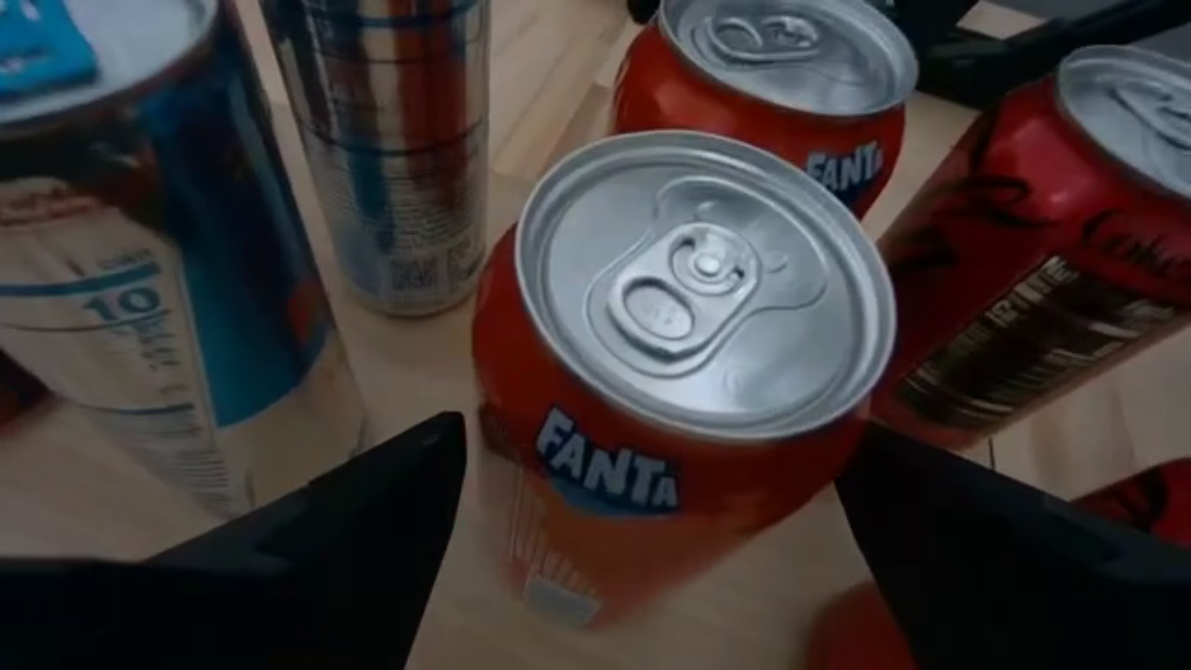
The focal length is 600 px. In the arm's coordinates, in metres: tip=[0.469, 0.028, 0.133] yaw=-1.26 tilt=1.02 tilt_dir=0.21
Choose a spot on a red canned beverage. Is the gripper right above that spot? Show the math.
Red canned beverage: pixel (683, 324)
Going straight down, the gripper lands at: (656, 445)
Offset right in the picture ≈ -0.004 m
Offset up in the picture ≈ -0.001 m
Picture right, in the arm's axes = (cos(yaw), sin(yaw)) = (cos(-1.26), sin(-1.26)) = (0.306, -0.952)
Picture up, in the arm's axes = (-sin(yaw), cos(yaw)) = (0.952, 0.306)
Move = offset right × picture right + offset up × picture up = -0.004 × (0.306, -0.952) + (-0.001) × (0.952, 0.306) = (-0.002, 0.004) m
Goal = tip + move = (0.469, 0.028) + (-0.002, 0.004) = (0.467, 0.032) m
Distance to move = √((-0.002)² + 0.004²) = 0.004 m
Lined up (within 0.02 m)? 0.004 < 0.02, so yes
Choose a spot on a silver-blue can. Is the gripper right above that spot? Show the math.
Silver-blue can: pixel (382, 58)
Going straight down, the gripper lands at: (656, 445)
Offset right in the picture ≈ -0.064 m
Offset up in the picture ≈ 0.083 m
Picture right, in the arm's axes = (cos(yaw), sin(yaw)) = (cos(-1.26), sin(-1.26)) = (0.306, -0.952)
Picture up, in the arm's axes = (-sin(yaw), cos(yaw)) = (0.952, 0.306)
Move = offset right × picture right + offset up × picture up = -0.064 × (0.306, -0.952) + 0.083 × (0.952, 0.306) = (0.059, 0.086) m
Goal = tip + move = (0.469, 0.028) + (0.059, 0.086) = (0.528, 0.114) m
Distance to move = √(0.059² + 0.086²) = 0.104 m
Lined up (within 0.02 m)? 0.104 ≥ 0.02, so no
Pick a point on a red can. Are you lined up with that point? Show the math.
Red can: pixel (1035, 244)
Going straight down, the gripper lands at: (656, 445)
Offset right in the picture ≈ 0.081 m
Offset up in the picture ≈ 0.043 m
Picture right, in the arm's axes = (cos(yaw), sin(yaw)) = (cos(-1.26), sin(-1.26)) = (0.306, -0.952)
Picture up, in the arm's axes = (-sin(yaw), cos(yaw)) = (0.952, 0.306)
Move = offset right × picture right + offset up × picture up = 0.081 × (0.306, -0.952) + 0.043 × (0.952, 0.306) = (0.066, -0.064) m
Goal = tip + move = (0.469, 0.028) + (0.066, -0.064) = (0.535, -0.036) m
Distance to move = √(0.066² + (-0.064)²) = 0.092 m
Lined up (within 0.02 m)? 0.092 ≥ 0.02, so no
